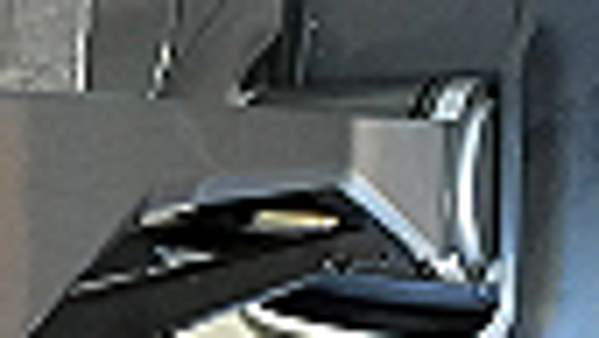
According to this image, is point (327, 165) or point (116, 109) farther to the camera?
point (327, 165)

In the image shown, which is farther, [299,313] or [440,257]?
[299,313]

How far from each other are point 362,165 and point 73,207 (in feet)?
0.472

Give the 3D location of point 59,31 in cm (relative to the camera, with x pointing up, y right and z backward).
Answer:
(21.8, -37.9, -103.9)

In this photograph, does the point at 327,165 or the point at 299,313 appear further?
the point at 299,313

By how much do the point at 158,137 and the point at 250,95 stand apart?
0.257m

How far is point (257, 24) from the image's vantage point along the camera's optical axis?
51.8cm

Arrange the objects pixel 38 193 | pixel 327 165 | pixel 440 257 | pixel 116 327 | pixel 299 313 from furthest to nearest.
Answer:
pixel 299 313 → pixel 440 257 → pixel 327 165 → pixel 116 327 → pixel 38 193

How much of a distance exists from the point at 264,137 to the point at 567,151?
0.244 meters

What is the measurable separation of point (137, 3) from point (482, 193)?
39.0 centimetres

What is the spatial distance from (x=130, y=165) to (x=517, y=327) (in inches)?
11.99

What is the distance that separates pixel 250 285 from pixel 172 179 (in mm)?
64

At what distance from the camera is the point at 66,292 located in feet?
0.563

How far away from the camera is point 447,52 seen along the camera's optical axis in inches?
17.89

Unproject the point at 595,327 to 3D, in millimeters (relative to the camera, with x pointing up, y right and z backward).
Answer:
(-99, 185, -362)

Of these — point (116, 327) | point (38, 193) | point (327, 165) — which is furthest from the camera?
point (327, 165)

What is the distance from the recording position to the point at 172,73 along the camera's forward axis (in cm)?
56.4

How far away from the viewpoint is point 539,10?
0.398 m

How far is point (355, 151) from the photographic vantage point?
26.9cm

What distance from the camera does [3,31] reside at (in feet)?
3.638

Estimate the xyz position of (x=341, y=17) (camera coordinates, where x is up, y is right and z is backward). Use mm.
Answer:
(123, 36, -508)

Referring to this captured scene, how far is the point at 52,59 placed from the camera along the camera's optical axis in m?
1.054

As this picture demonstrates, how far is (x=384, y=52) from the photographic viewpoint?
482 millimetres
